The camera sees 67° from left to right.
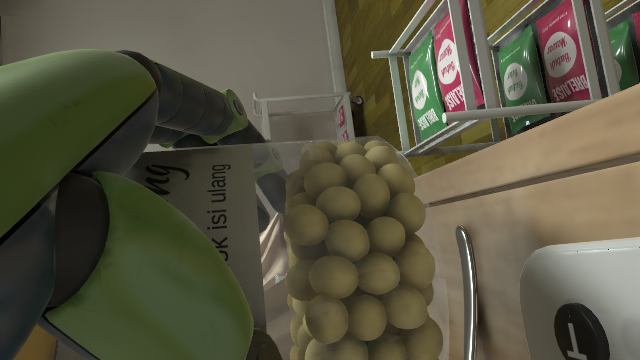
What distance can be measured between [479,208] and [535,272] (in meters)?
0.070

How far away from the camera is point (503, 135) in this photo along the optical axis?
5.483 feet

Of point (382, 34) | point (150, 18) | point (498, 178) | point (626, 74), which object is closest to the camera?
point (498, 178)

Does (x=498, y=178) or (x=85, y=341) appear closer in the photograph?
(x=85, y=341)

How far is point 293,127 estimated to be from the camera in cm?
386.9

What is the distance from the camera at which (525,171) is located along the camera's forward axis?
0.177 metres

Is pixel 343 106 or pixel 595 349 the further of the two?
pixel 343 106

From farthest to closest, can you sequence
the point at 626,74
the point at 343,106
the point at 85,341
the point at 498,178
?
the point at 343,106
the point at 626,74
the point at 498,178
the point at 85,341

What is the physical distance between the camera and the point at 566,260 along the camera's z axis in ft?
0.418

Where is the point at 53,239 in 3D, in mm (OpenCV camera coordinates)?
(-38, 8, 69)

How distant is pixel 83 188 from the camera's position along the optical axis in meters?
0.077

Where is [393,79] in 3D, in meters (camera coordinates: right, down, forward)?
(0.167, -0.229, 1.094)

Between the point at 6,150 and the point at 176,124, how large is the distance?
3.12 inches

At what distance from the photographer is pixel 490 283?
207 mm

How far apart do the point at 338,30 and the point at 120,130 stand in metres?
4.117

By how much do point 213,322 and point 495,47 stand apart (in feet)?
3.882

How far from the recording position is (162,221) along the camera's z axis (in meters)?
0.083

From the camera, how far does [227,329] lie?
9.3 centimetres

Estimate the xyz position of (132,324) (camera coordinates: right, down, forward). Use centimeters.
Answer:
(-3.1, 2.4, 7.9)

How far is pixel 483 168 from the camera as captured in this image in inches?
8.17

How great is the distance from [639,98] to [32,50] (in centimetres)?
432.1

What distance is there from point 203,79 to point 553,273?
390.6 cm

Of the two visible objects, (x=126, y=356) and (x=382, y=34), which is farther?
(x=382, y=34)
